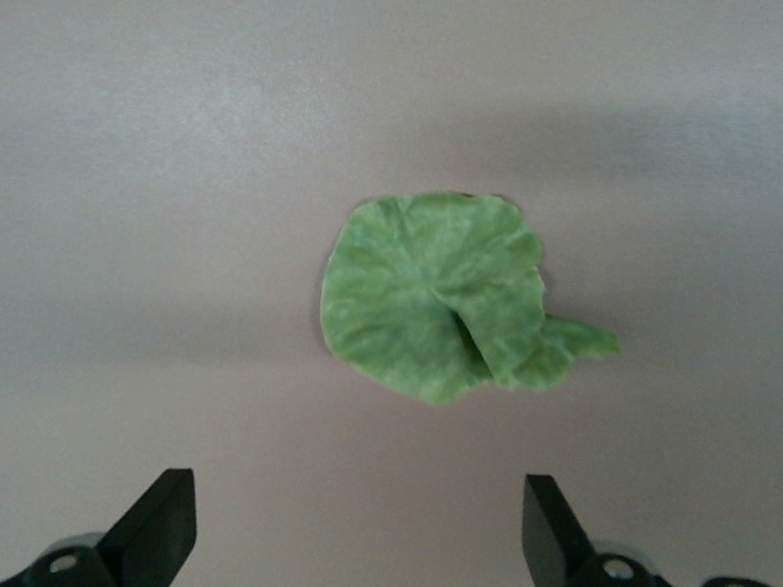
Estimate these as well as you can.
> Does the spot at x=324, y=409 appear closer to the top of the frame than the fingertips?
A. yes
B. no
A
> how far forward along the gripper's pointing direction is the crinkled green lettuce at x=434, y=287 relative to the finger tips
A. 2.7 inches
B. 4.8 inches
B
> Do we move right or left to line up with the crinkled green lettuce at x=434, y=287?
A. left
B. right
B
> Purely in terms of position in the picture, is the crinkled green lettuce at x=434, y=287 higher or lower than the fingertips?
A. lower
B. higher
B
